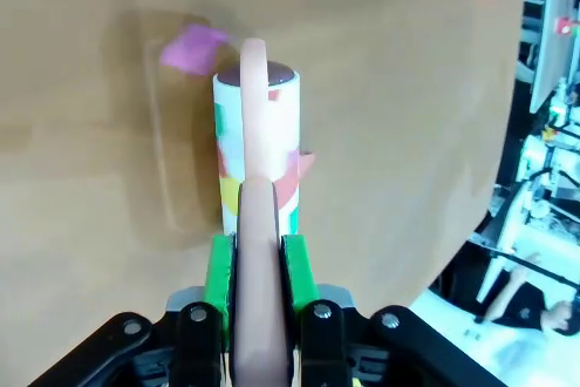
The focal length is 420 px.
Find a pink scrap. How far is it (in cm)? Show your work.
Position in the image: (193, 49)
Edge pixels: (185, 73), (203, 24)
Apparent size = √((203 − 185)² + (73 − 24)²) = 52 px
True size ≈ 2.8 cm
Distance from the camera = focal length × true size ÷ apparent size = 420 × 2.8 ÷ 52 = 22.6 cm
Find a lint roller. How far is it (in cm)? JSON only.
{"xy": [258, 135], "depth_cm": 16.8}
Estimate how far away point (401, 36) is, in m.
0.362
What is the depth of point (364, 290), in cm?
47.0
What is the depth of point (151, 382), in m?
0.094
